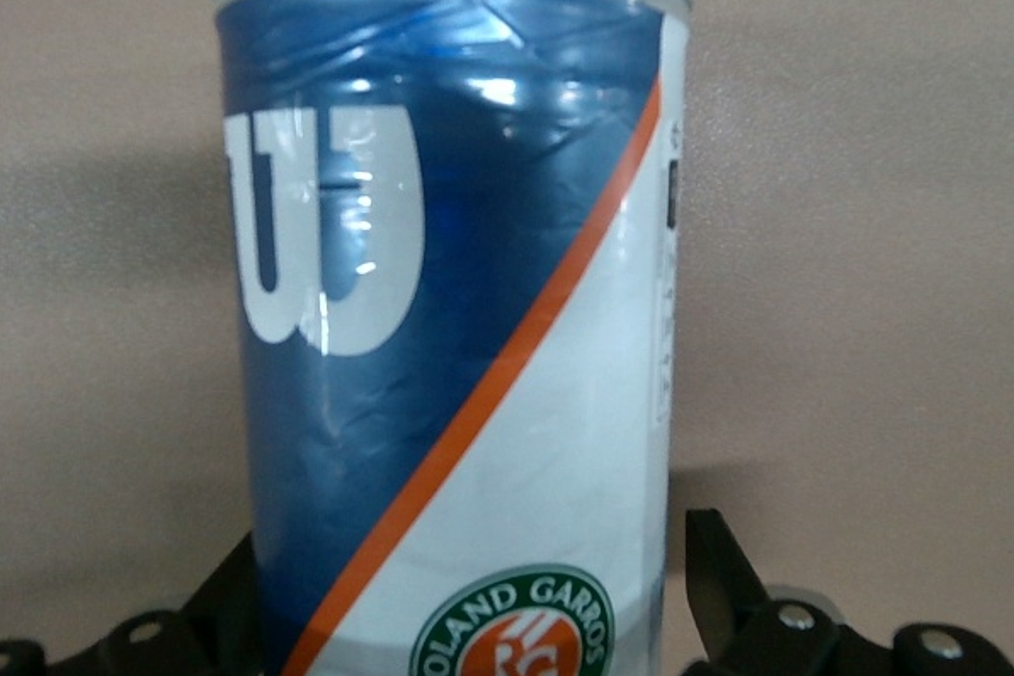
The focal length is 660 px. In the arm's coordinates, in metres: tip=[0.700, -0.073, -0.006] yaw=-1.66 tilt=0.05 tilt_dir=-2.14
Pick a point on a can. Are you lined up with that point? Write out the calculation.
Can: at (455, 85)
Spot straight below the gripper: (493, 522)
Gap right in the picture ≈ -0.001 m
Gap up in the picture ≈ 0.094 m
Picture right, in the arm's axes = (cos(yaw), sin(yaw)) = (cos(-1.66), sin(-1.66)) = (-0.089, -0.996)
Picture up, in the arm's axes = (-sin(yaw), cos(yaw)) = (0.996, -0.089)
Move = gap right × picture right + gap up × picture up = -0.001 × (-0.089, -0.996) + 0.094 × (0.996, -0.089) = (0.094, -0.007) m
Target = tip + move = (0.700, -0.073) + (0.094, -0.007) = (0.794, -0.080) m
Distance to move = √(0.094² + (-0.007)²) = 0.094 m
Lined up (within 0.02 m)? 0.094 ≥ 0.02, so no
